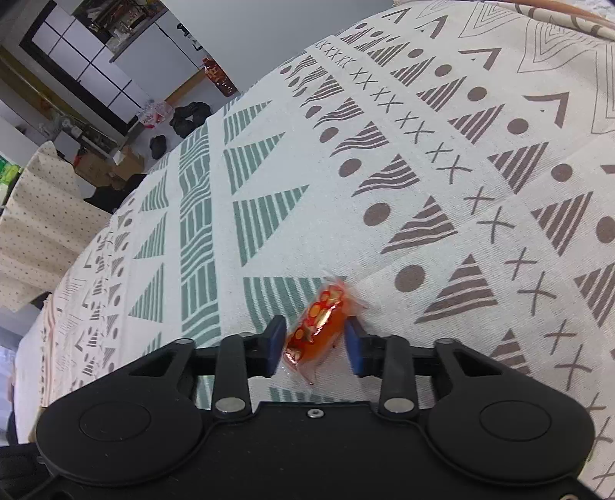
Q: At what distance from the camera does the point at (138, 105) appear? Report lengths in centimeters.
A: 226.5 centimeters
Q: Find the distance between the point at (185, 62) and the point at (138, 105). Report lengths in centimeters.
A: 90.4 centimeters
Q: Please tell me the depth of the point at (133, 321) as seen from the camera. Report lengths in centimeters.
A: 26.1 centimeters
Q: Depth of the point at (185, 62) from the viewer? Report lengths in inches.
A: 70.5 inches
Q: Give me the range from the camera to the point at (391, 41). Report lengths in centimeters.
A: 24.0 centimeters
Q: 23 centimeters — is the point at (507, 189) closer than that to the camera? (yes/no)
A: Yes
